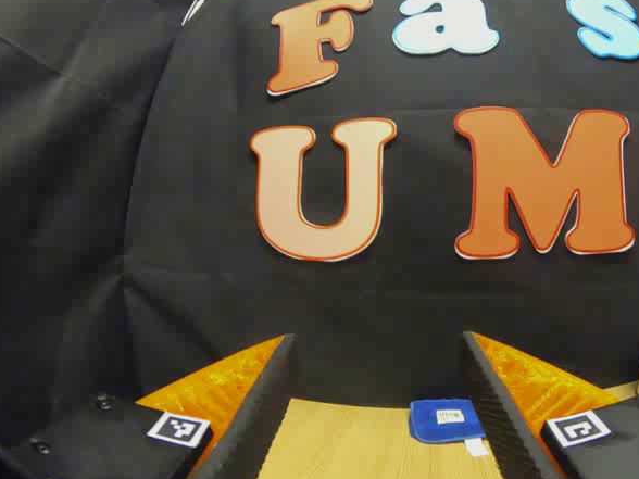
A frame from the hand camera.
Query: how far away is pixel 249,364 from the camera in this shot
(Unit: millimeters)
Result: About 130 millimeters
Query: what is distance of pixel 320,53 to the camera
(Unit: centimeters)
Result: About 66.7 centimeters
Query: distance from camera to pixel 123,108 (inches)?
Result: About 26.7 inches
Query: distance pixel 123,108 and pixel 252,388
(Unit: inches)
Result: About 32.4 inches
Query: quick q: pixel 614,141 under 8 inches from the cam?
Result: Nope
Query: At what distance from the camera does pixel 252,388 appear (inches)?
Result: About 4.4 inches
